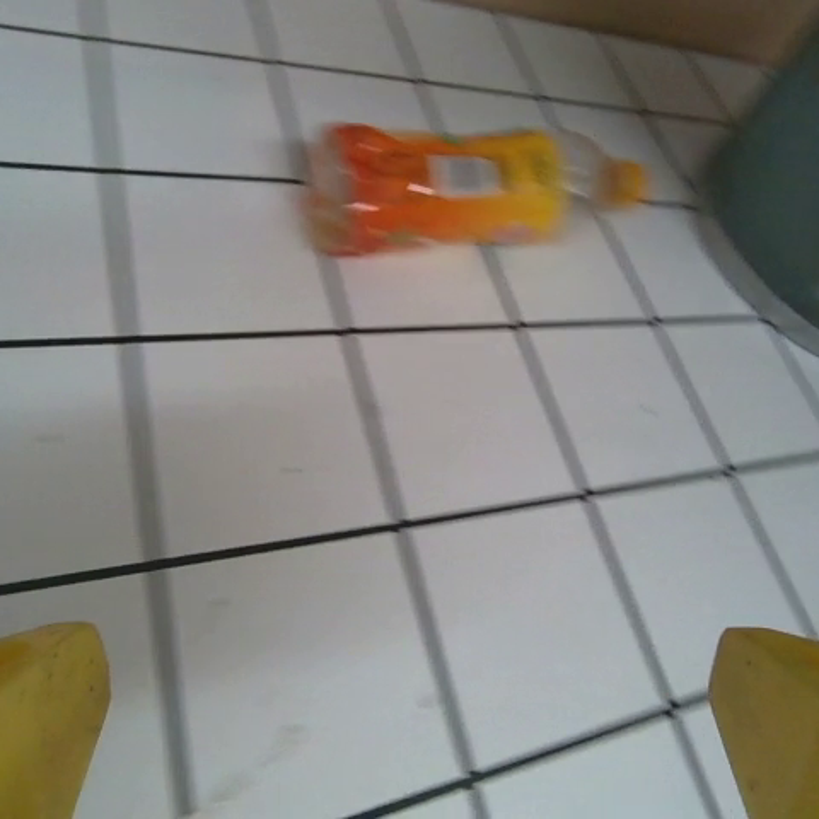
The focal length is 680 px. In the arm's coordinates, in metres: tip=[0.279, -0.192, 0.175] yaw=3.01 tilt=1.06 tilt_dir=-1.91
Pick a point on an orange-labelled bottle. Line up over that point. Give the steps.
Orange-labelled bottle: pixel (437, 185)
Spot straight below the gripper: (234, 763)
Offset right in the image ~ 0.055 m
Offset up in the image ~ 0.243 m
Image right, in the arm's axes = (cos(yaw), sin(yaw)) = (cos(3.01), sin(3.01)) = (-0.991, 0.131)
Image up, in the arm's axes = (-sin(yaw), cos(yaw)) = (-0.131, -0.991)
Move = offset right * image right + offset up * image up = 0.055 * (-0.991, 0.131) + 0.243 * (-0.131, -0.991) = (-0.086, -0.234) m
Target = tip + move = (0.279, -0.192) + (-0.086, -0.234) = (0.193, -0.426) m
Distance to move = sqrt((-0.086)**2 + (-0.234)**2) = 0.249 m
Lined up to begin with (within 0.02 m)? 0.249 >= 0.02, so no
